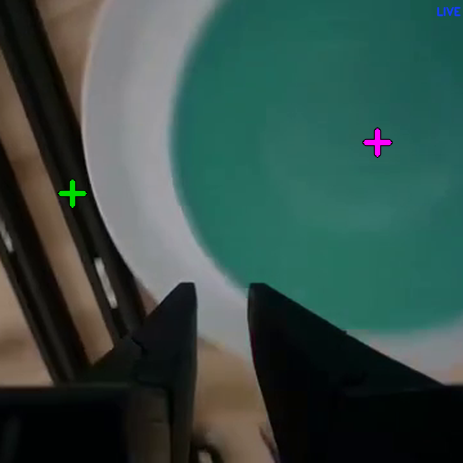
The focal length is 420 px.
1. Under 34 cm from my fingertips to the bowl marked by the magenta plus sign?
yes
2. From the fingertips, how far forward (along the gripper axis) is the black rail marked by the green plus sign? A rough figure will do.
14 cm
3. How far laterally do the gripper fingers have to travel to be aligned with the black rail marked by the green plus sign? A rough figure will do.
left 8 cm
